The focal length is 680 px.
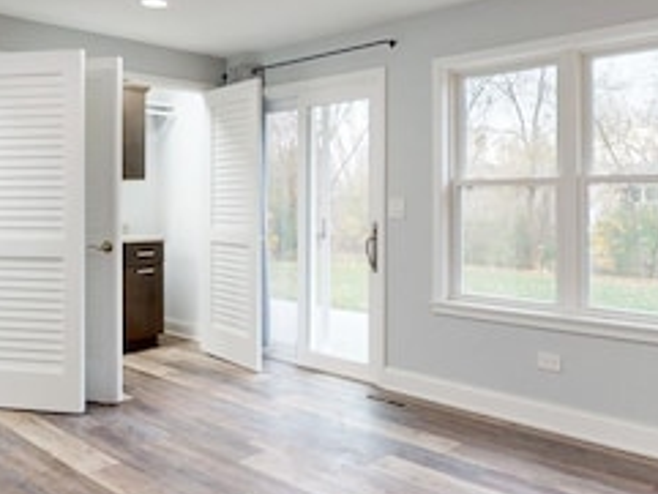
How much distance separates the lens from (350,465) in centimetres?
323

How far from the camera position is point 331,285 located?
4914 mm

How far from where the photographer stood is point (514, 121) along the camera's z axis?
384 cm

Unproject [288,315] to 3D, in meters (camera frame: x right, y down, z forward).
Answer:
(-0.30, 0.50, 5.21)

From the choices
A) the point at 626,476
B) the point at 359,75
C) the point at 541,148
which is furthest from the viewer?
the point at 359,75

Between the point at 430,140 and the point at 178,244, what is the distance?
298cm

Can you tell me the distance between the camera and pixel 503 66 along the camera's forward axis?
3839 mm

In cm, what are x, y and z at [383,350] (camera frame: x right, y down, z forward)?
(36, 66, 447)

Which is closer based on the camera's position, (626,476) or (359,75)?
(626,476)

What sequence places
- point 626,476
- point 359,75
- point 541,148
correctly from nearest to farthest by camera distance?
point 626,476, point 541,148, point 359,75

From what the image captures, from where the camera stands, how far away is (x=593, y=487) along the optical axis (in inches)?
117

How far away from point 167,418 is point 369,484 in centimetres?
141

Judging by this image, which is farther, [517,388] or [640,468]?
[517,388]

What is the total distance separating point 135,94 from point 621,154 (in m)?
3.59

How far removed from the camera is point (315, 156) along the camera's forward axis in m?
4.96

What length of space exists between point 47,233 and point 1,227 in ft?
0.99

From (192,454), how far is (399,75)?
2534mm

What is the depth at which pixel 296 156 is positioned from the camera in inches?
198

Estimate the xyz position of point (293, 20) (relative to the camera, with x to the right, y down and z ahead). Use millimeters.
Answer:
(-224, -1473, 4299)

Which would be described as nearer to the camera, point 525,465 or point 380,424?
point 525,465

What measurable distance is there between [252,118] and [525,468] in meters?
3.01

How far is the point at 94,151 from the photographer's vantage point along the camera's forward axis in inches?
170

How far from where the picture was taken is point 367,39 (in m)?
4.46
